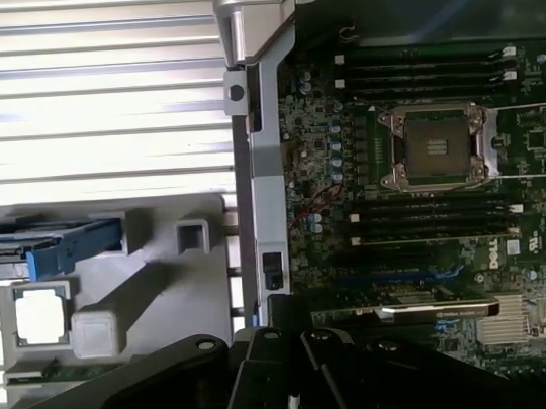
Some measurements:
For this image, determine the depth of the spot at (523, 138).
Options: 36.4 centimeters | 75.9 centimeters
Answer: 36.4 centimeters
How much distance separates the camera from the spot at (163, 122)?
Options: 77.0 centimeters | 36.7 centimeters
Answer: 36.7 centimeters
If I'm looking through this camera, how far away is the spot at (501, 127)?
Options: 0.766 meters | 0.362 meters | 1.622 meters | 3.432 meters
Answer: 0.362 meters
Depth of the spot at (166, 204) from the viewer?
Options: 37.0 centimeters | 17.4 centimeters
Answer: 37.0 centimeters
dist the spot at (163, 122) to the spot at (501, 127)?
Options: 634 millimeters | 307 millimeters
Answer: 307 millimeters
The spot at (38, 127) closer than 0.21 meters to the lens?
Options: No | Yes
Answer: No
